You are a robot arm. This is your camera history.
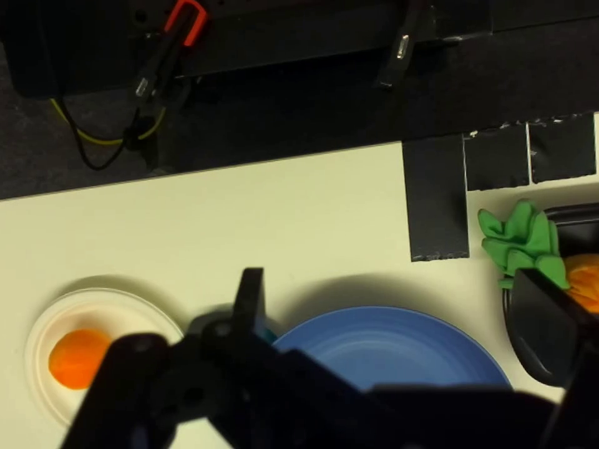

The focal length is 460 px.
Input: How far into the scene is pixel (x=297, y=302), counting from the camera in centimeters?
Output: 42.5 cm from the camera.
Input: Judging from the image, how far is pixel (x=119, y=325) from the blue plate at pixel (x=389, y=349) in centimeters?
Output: approx 26.0 cm
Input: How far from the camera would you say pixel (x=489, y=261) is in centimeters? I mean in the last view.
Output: About 39.8 cm.
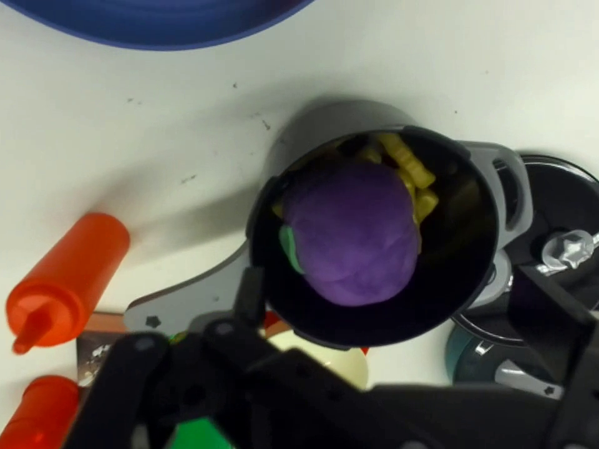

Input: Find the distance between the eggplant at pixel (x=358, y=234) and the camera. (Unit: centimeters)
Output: About 21.0 cm.
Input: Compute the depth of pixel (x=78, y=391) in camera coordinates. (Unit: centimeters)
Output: Approximately 32.3 cm.
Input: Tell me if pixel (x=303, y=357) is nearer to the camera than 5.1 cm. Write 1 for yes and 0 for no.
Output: 0
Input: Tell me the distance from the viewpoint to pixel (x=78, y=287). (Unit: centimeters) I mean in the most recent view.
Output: The camera is 21.2 cm from pixel (x=78, y=287).
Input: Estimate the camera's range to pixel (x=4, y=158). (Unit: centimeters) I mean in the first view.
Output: I'd say 131.9 cm.
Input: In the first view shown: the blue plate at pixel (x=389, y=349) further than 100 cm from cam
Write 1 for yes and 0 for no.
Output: 0
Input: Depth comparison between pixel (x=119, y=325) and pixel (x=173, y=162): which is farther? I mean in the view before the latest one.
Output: I think pixel (x=173, y=162).
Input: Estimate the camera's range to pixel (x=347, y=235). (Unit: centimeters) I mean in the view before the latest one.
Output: 41.0 cm or so.
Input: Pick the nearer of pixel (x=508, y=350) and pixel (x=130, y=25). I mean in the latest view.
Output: Pixel (x=130, y=25) is closer to the camera.
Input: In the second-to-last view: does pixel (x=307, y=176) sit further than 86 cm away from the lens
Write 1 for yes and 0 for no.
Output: 0
